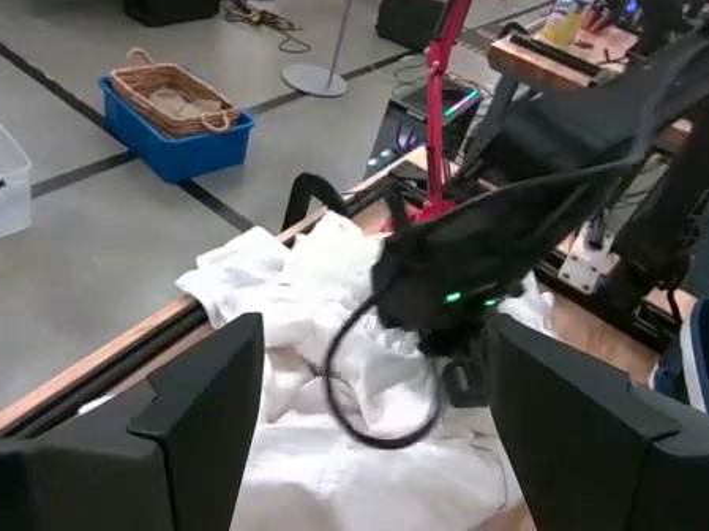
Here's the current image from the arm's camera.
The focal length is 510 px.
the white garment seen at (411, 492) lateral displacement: right: 1.9in
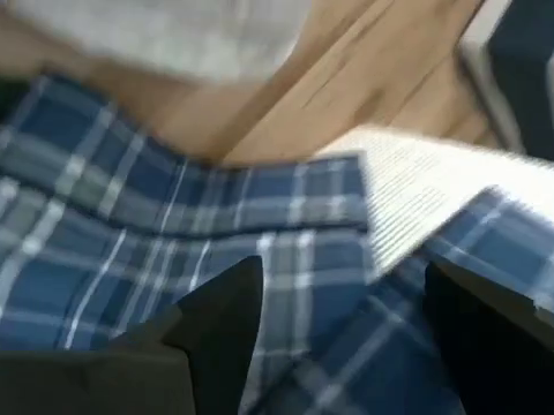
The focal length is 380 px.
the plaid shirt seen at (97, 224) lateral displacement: left: 4.8in
